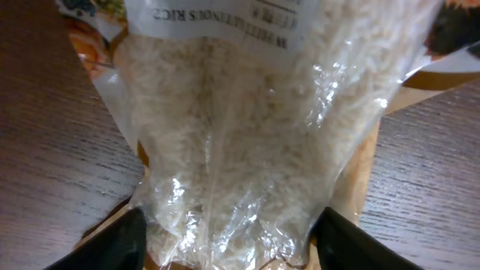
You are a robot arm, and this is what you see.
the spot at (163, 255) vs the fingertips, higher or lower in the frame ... lower
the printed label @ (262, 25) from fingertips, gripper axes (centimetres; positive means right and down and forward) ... 0.7, -7.0, 0.7
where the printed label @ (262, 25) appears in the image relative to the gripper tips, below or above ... above
